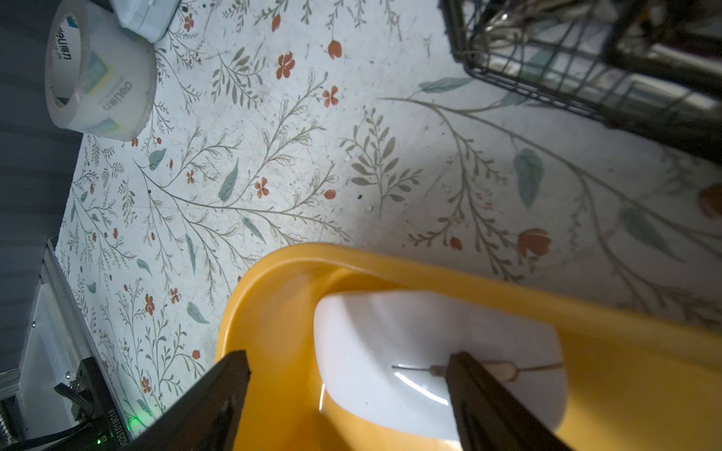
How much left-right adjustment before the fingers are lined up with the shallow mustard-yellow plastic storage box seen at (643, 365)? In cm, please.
10.3 to the right
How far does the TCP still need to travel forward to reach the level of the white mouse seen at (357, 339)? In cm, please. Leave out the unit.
1.7
